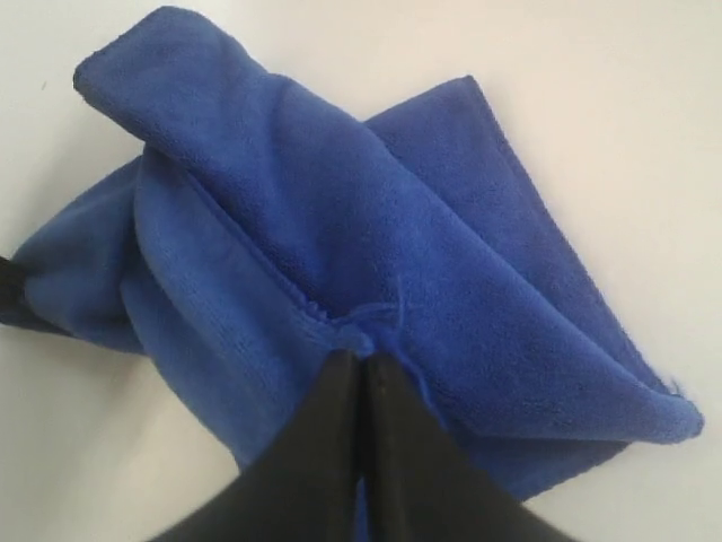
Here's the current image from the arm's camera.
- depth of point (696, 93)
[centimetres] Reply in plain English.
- It's 25.8 cm away.
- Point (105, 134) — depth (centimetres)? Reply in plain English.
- The depth is 31.7 cm.
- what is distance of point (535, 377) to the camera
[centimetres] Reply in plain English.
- Around 18.9 cm.
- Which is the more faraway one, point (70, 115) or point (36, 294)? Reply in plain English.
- Point (70, 115) sits farther back.
